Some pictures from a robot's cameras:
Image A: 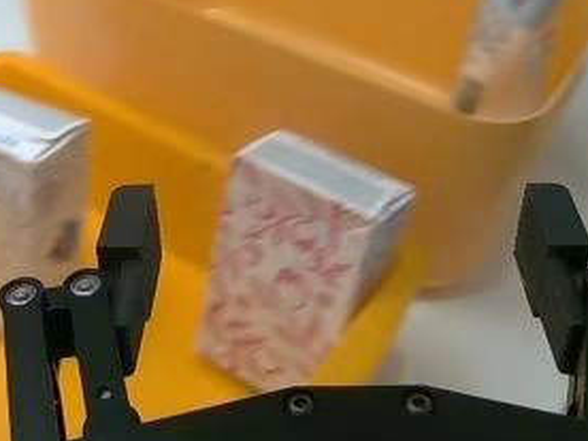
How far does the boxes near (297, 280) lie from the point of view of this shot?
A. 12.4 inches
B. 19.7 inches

A.

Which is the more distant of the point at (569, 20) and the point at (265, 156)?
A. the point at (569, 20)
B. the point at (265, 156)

A.

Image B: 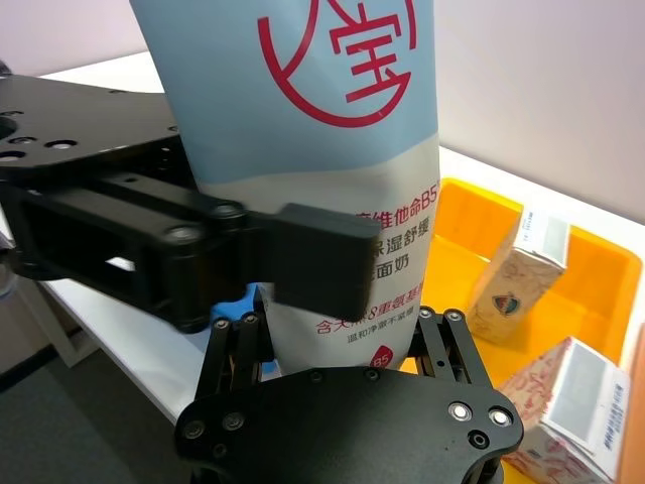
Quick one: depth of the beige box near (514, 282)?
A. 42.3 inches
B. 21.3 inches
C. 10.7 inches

C.

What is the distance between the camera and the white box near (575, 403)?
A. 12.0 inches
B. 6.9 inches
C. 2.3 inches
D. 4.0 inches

B.

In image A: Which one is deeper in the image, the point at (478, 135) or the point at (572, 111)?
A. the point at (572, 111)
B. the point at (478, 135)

A.

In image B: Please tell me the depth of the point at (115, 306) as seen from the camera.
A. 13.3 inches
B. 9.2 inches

A.

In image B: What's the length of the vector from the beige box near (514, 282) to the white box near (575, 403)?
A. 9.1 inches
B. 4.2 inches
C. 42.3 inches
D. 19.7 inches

B.

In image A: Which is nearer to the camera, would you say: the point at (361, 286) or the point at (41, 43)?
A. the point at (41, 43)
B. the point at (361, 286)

B.

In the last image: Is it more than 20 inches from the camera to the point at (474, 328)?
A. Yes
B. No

B.

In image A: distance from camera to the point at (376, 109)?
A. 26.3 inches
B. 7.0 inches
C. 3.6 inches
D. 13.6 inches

D.

